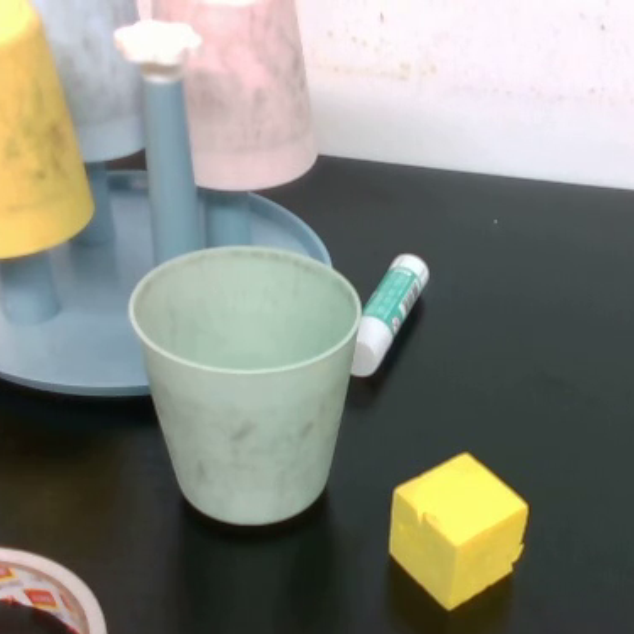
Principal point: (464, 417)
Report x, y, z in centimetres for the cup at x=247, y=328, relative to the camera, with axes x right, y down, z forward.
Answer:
(-8.8, -3.6, 41.5)
